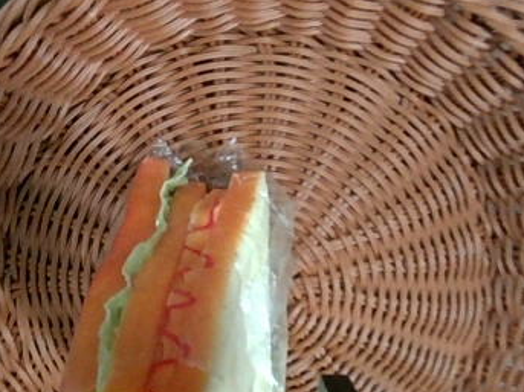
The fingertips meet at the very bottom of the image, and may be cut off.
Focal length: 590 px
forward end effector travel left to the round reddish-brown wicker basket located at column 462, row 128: 0.099m.
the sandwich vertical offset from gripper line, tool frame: Up 0.017m.
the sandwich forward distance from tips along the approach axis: 0.005m.
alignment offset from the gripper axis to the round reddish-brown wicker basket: Right 0.127m and up 0.066m.
